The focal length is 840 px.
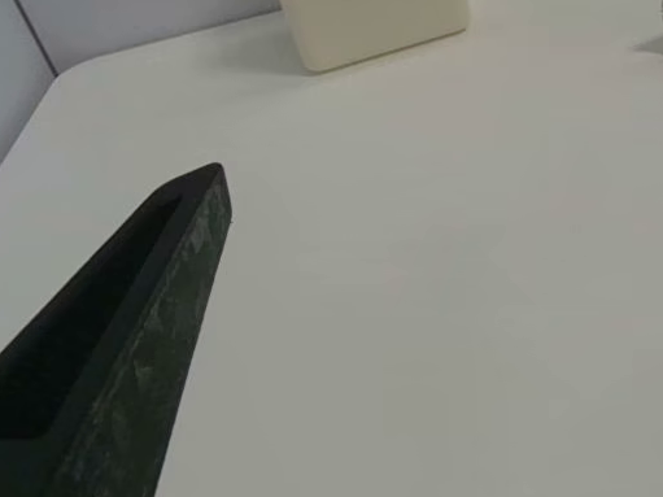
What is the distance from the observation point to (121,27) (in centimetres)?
65.5

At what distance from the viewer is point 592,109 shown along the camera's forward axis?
0.40 meters

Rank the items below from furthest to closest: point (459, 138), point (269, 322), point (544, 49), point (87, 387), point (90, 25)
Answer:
point (90, 25)
point (544, 49)
point (459, 138)
point (269, 322)
point (87, 387)

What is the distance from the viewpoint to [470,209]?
0.36 m

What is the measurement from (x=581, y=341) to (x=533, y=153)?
0.13m

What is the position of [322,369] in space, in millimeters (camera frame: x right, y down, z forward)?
(-2, 44, 314)

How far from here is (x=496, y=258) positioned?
1.090 feet

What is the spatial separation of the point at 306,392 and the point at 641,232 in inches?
5.59

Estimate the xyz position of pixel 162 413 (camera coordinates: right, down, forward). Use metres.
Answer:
(-0.019, 0.019, 0.101)

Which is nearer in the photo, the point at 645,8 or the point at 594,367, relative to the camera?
the point at 594,367

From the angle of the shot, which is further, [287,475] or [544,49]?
[544,49]

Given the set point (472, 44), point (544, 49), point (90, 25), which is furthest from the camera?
point (90, 25)

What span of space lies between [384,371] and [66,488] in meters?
0.23

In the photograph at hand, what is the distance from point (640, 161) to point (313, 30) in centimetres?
22.7

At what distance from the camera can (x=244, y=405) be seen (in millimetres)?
313

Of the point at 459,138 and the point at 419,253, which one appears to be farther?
the point at 459,138

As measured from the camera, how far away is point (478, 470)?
25.6 cm

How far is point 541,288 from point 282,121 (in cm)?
22.2

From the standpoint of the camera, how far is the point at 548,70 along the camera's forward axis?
44.2cm

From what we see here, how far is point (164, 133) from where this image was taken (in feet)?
1.71

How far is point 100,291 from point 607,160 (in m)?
0.30

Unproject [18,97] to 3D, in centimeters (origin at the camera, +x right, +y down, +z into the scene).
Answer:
(-21.3, -10.5, 61.5)

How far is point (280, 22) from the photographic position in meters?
0.61
